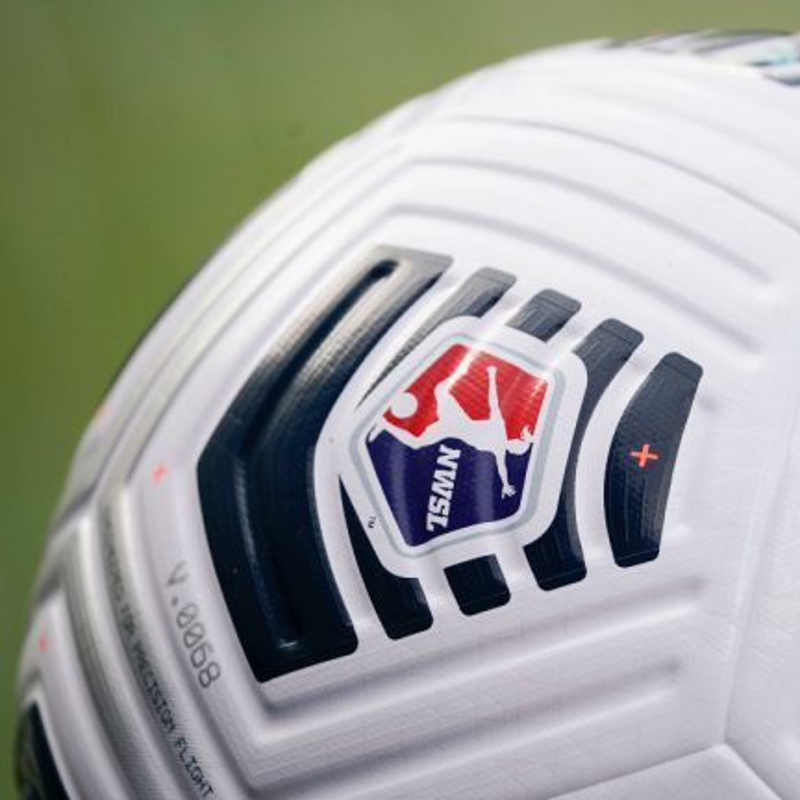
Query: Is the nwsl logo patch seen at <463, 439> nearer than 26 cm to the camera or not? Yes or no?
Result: No
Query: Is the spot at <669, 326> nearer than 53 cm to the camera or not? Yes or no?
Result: Yes
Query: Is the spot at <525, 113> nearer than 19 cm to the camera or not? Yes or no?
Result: No
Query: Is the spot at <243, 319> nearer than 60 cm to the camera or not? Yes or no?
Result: Yes
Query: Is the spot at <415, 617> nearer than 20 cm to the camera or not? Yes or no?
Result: No
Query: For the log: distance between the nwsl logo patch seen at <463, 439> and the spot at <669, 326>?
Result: 3.4 cm
